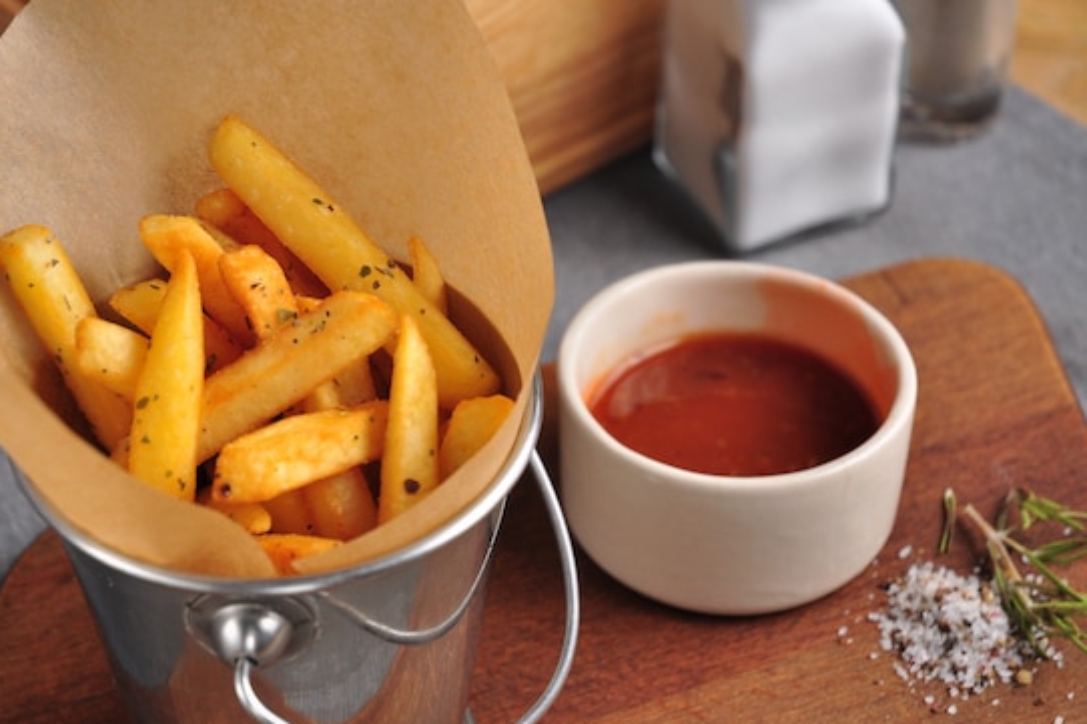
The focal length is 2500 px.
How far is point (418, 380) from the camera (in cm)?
42.0
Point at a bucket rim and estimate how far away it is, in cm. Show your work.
Location: (327, 576)
Edges: (67, 544), (520, 476)
Size in pixels = √((520 - 67)² + (544 - 476)²) = 458 px
True size ≈ 7.5 cm
Distance = focal length × true size / size in pixels = 2500 × 7.5 / 458 = 40.9 cm
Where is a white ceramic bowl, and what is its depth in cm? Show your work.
Location: (731, 510)
Edges: (718, 261), (747, 610)
Size in pixels = √((747 - 718)² + (610 - 261)²) = 350 px
True size ≈ 6.8 cm
Distance = focal length × true size / size in pixels = 2500 × 6.8 / 350 = 48.6 cm
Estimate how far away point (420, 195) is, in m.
0.470
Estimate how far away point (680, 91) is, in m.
0.615
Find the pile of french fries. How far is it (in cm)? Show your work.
Location: (267, 357)
Edges: (3, 237), (468, 458)
Size in pixels = √((468 - 3)² + (458 - 237)²) = 515 px
True size ≈ 8.8 cm
Distance = focal length × true size / size in pixels = 2500 × 8.8 / 515 = 42.7 cm
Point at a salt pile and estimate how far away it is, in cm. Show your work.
Location: (949, 630)
Edges: (887, 594), (1017, 670)
Size in pixels = √((1017 - 887)² + (670 - 594)²) = 151 px
True size ≈ 2.9 cm
Distance = focal length × true size / size in pixels = 2500 × 2.9 / 151 = 48.0 cm
